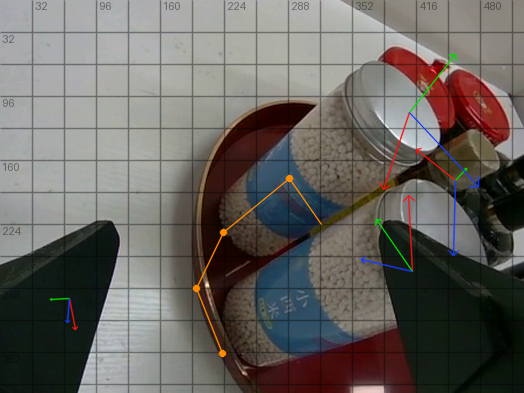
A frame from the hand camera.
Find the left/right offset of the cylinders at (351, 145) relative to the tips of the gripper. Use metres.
0.050 metres to the right
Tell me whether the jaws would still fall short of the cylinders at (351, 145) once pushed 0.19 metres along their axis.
No
